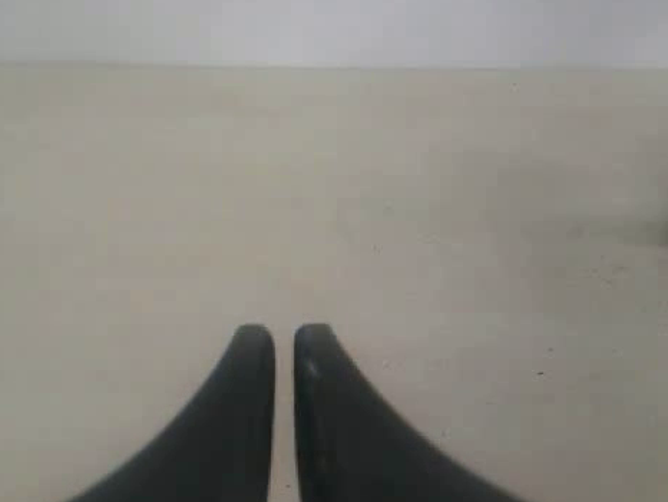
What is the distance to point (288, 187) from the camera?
494 millimetres

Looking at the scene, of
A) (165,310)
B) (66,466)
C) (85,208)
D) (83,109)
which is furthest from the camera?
(83,109)

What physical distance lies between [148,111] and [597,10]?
0.400 meters

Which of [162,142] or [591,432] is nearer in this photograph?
[591,432]

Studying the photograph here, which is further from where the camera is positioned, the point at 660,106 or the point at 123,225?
the point at 660,106

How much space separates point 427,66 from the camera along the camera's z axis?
66.6 cm

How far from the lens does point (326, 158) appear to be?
53.0 centimetres

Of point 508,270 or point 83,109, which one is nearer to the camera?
point 508,270

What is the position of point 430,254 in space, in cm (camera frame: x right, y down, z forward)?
(5.8, 0.2, 43.4)

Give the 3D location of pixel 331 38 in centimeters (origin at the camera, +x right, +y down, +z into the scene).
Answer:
(-0.2, -19.8, 64.7)

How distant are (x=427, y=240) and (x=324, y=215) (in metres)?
0.069

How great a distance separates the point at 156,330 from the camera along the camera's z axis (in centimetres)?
37.2

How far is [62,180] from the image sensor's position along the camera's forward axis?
1.616 feet

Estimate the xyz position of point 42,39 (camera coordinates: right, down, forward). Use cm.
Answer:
(-27.7, -20.1, 64.9)

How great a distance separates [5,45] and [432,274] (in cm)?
48.8

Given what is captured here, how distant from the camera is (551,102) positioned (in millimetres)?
615

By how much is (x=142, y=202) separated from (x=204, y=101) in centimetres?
16.8

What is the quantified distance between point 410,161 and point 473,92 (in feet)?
0.471

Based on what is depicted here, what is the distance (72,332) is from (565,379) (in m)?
0.251

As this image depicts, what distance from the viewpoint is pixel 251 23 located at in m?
0.638

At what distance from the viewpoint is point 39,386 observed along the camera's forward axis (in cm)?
33.8

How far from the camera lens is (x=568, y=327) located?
38.5 centimetres

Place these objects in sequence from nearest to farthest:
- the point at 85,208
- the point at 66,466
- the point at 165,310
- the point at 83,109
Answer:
1. the point at 66,466
2. the point at 165,310
3. the point at 85,208
4. the point at 83,109
